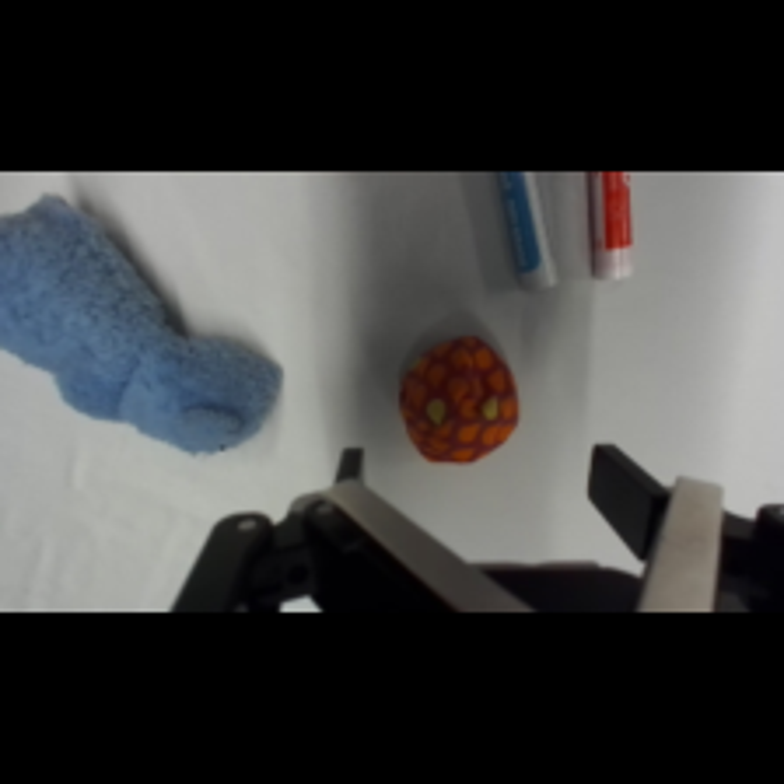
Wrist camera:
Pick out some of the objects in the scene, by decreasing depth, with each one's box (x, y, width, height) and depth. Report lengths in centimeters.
1. blue marker: [500, 172, 56, 118], 22.5 cm
2. red marker: [588, 172, 46, 108], 21.5 cm
3. orange patterned ball: [402, 336, 116, 126], 21.1 cm
4. blue plush toy: [0, 196, 280, 256], 18.7 cm

